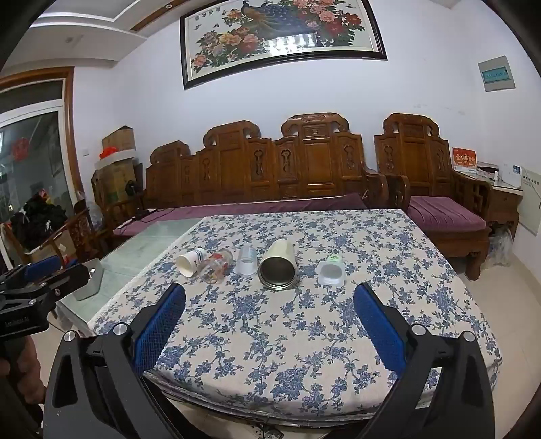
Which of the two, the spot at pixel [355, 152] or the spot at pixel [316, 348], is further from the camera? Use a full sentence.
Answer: From the camera's viewpoint, the farther of the spot at pixel [355, 152] and the spot at pixel [316, 348] is the spot at pixel [355, 152].
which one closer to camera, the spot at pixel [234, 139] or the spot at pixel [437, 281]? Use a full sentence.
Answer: Of the spot at pixel [437, 281] and the spot at pixel [234, 139], the one nearer the lens is the spot at pixel [437, 281].
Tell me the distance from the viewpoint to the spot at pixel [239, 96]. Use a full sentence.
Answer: Measured from the camera, the spot at pixel [239, 96] is 1.49 m away.
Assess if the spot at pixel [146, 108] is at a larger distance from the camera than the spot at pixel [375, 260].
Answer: yes
